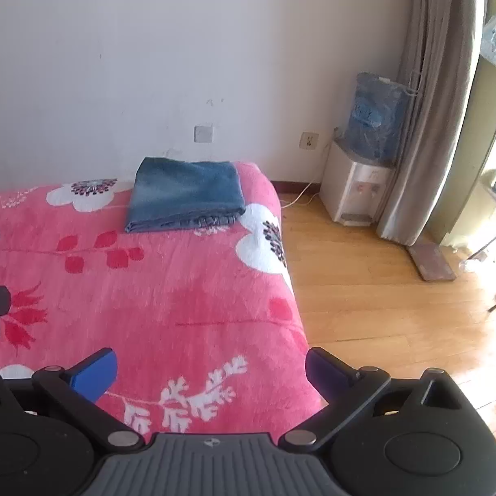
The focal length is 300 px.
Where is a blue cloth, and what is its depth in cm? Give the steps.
Location: (173, 195)
Edges: (131, 194), (242, 194)
Span in the image = 242 - 131 = 111 px
Physical span ≈ 23.0 cm
Distance from the camera = focal length * physical span / span in the image = 300 * 23.0 / 111 = 62.2 cm
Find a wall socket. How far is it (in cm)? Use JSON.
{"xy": [308, 138], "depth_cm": 125.6}
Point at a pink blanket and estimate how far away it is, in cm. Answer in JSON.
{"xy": [195, 312], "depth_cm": 42.2}
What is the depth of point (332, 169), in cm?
129.7
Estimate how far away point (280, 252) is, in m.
0.512
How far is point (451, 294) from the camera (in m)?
1.085
